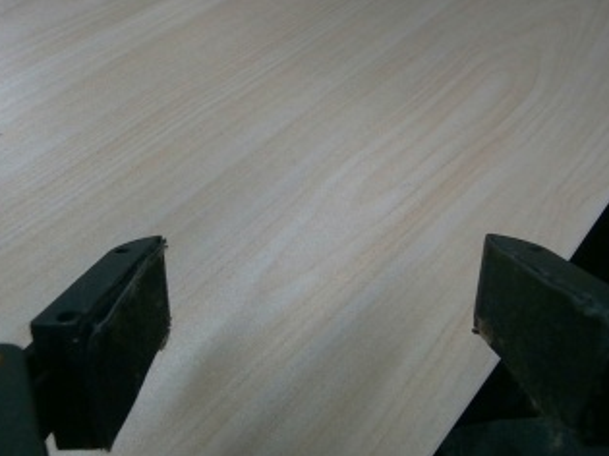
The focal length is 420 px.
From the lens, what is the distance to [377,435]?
11.5 centimetres

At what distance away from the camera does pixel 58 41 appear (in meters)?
0.186

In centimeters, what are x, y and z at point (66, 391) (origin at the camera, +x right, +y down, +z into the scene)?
(-3.7, 2.5, 6.3)

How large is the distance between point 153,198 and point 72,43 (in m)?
0.097

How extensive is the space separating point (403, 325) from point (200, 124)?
107 mm

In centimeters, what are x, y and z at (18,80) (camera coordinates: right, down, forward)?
(-12.1, -6.3, 17.2)

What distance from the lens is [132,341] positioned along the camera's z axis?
0.077 meters

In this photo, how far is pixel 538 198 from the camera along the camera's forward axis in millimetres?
158

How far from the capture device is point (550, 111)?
0.181 m

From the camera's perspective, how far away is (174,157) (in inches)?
6.18

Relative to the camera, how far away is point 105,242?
137mm

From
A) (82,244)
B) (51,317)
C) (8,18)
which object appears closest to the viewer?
(51,317)

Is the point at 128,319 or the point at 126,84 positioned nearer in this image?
the point at 128,319

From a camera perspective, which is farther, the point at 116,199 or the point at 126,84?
the point at 126,84

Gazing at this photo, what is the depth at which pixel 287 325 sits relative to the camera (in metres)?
0.128

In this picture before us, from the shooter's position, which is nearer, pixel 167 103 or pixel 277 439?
pixel 277 439

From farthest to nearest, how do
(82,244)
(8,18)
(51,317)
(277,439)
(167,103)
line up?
(8,18) > (167,103) > (82,244) > (277,439) > (51,317)

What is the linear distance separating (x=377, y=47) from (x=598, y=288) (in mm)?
158

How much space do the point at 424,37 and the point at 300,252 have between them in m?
0.130

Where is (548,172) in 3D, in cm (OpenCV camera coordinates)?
(9.4, -2.1, 16.4)

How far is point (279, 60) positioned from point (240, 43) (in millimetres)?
21

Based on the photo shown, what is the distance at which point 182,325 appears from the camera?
0.412 feet

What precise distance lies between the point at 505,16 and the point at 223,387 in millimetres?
218
